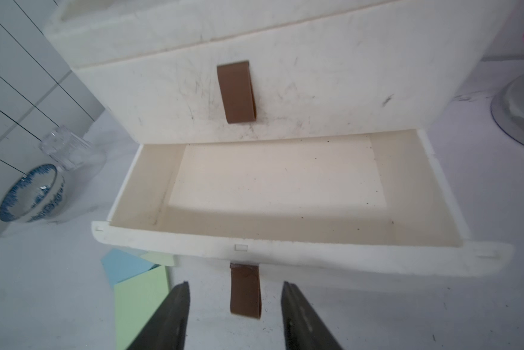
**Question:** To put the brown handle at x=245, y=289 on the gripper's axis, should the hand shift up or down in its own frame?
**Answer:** Down

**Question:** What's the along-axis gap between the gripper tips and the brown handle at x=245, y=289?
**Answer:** 31 mm

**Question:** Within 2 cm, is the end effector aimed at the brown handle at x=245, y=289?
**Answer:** Nope

